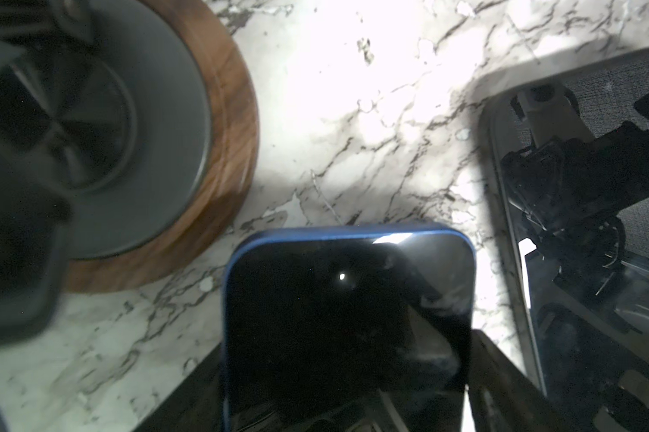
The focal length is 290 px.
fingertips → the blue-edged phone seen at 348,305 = 3 centimetres
